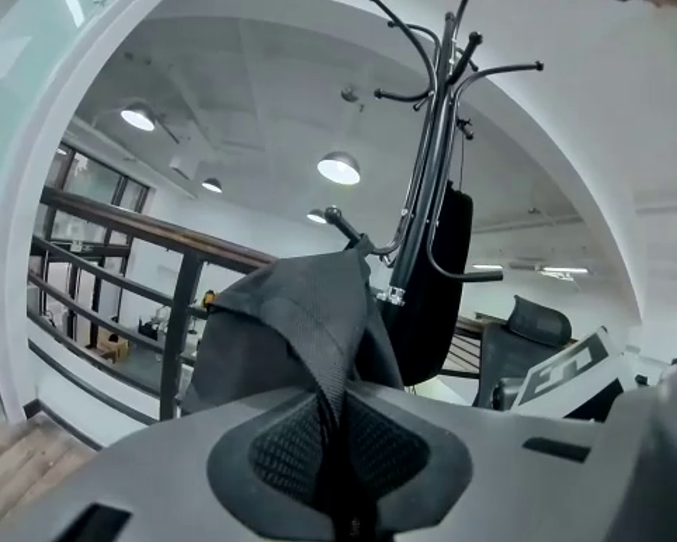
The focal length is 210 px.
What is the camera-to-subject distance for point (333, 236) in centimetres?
565.1

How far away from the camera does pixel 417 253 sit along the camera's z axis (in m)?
0.293

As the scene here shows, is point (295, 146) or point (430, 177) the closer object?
point (430, 177)

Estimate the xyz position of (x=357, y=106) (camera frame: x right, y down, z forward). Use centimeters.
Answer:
(26.2, -213.3, 235.9)

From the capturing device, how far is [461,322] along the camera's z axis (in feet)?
2.437

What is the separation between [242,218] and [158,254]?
2313mm

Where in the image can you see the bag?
(291, 325)

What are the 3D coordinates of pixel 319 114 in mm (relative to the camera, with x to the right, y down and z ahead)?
(-250, -2250, 2654)

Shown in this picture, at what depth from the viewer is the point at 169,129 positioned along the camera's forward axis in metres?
2.551

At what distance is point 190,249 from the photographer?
0.546 metres

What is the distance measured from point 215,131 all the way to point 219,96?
0.896 meters

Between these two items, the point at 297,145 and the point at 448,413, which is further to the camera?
the point at 297,145

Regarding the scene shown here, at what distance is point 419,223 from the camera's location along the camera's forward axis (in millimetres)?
294

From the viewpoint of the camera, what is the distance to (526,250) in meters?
4.453

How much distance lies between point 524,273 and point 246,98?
23.823ft

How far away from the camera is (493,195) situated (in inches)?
133.08

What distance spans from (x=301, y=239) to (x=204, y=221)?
2.504m
